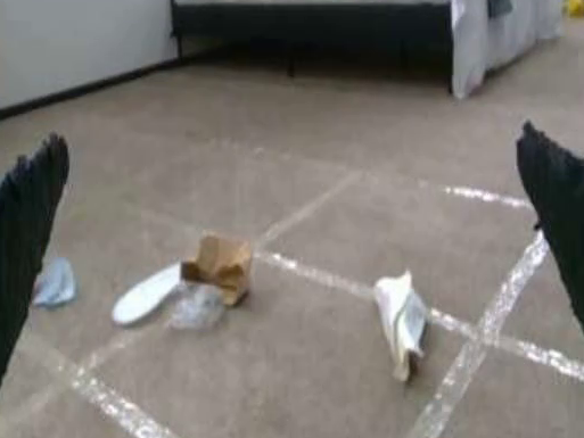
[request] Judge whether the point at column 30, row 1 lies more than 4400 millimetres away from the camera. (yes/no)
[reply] no
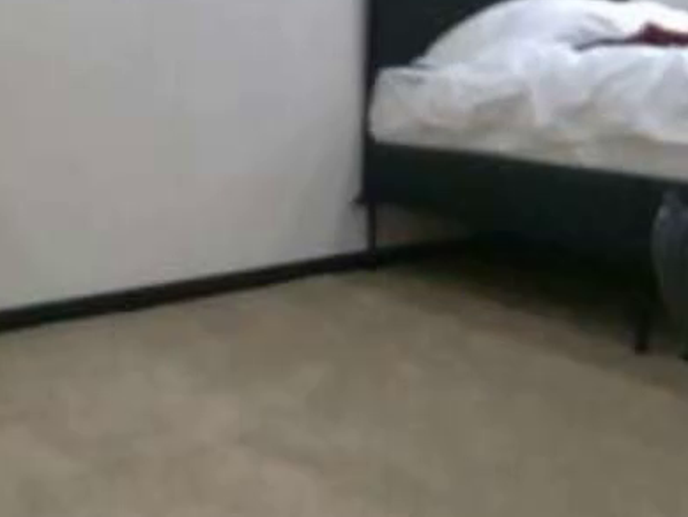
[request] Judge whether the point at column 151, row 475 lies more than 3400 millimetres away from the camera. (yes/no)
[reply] no
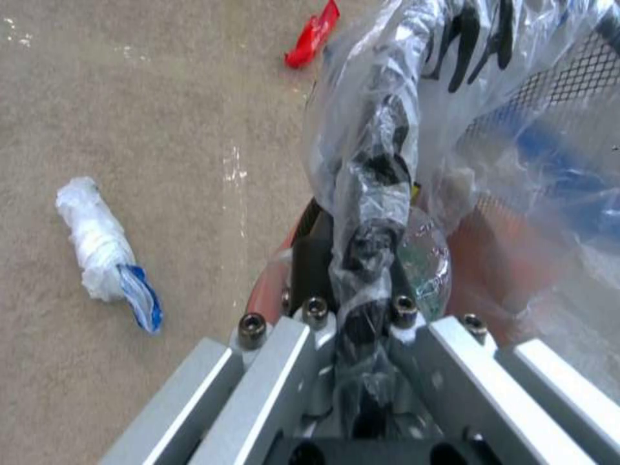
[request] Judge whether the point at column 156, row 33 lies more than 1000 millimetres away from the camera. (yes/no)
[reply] no
